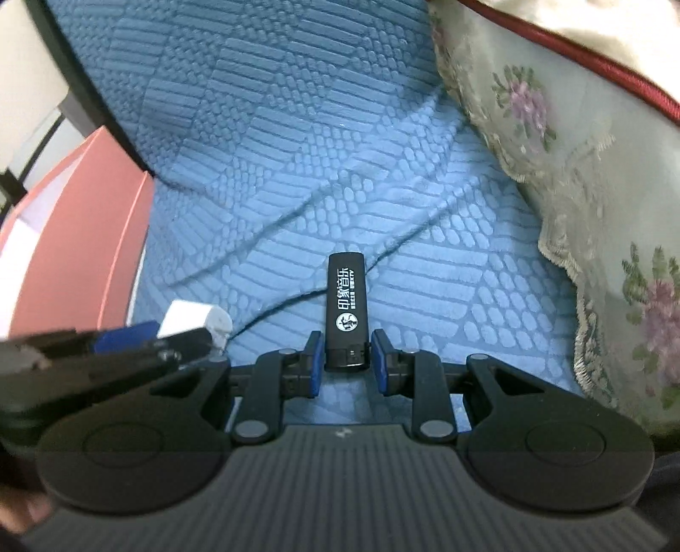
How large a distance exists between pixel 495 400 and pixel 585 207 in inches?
5.54

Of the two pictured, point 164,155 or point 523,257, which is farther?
point 164,155

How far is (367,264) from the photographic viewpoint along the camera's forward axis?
0.213 m

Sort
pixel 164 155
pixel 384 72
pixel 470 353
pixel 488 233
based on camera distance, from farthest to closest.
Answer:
pixel 164 155
pixel 384 72
pixel 488 233
pixel 470 353

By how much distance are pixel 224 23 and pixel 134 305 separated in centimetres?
29.1

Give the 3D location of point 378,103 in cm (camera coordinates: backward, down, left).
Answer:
(-29.8, -16.4, -3.5)

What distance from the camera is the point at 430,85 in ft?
0.952

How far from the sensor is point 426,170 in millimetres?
244

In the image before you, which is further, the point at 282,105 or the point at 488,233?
the point at 282,105

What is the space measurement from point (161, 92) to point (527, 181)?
35.8 cm

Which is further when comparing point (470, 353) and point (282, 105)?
point (282, 105)

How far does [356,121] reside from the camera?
0.984 ft

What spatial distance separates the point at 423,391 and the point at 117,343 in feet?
0.613

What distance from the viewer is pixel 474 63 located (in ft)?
0.711

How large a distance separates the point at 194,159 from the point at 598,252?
37.6 centimetres

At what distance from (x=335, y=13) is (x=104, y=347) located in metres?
0.330

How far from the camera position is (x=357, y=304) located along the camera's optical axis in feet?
0.530

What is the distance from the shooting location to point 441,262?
20.3cm

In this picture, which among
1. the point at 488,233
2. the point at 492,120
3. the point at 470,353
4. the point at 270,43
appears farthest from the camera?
the point at 270,43

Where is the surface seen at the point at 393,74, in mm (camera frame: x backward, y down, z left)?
(-282, -194, -50)

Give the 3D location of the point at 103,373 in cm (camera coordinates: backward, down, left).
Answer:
(-8.4, 4.0, 8.7)

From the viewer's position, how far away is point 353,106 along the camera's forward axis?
0.301 m

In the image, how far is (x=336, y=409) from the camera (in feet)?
0.566
